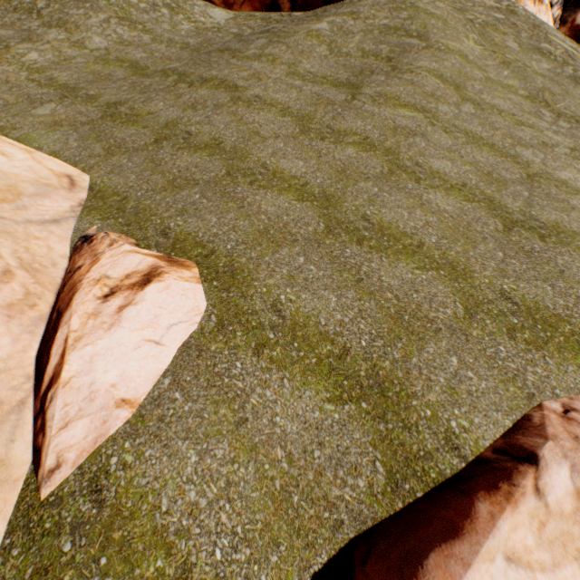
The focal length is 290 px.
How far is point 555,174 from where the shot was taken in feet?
28.9

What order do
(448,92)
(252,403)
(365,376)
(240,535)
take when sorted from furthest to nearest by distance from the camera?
(448,92), (365,376), (252,403), (240,535)

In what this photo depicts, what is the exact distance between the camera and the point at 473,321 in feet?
16.4

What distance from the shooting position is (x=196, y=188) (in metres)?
6.86

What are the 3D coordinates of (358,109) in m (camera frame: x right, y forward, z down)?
(2.30, 9.74, -6.07)

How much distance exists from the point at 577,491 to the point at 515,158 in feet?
30.7

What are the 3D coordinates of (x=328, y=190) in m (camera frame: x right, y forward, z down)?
(0.93, 6.97, -2.38)

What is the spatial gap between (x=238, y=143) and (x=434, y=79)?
28.7 ft

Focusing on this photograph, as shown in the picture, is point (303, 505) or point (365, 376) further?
point (365, 376)

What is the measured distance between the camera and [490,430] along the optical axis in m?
3.95

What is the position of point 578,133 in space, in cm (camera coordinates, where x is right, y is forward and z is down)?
(1086, 1091, -588)

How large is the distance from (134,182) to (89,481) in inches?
252

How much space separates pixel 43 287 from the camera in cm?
496

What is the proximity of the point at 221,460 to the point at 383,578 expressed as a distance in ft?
6.34

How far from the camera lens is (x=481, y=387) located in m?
4.31

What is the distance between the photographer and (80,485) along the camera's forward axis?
315cm

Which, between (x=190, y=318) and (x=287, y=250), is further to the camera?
(x=287, y=250)

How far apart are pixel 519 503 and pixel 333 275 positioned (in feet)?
12.3

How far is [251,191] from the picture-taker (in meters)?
6.75

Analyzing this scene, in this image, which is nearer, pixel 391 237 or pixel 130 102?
pixel 391 237

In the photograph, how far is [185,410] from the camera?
12.0 ft

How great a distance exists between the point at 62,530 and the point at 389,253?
601 centimetres

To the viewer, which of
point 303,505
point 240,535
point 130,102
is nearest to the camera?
point 240,535
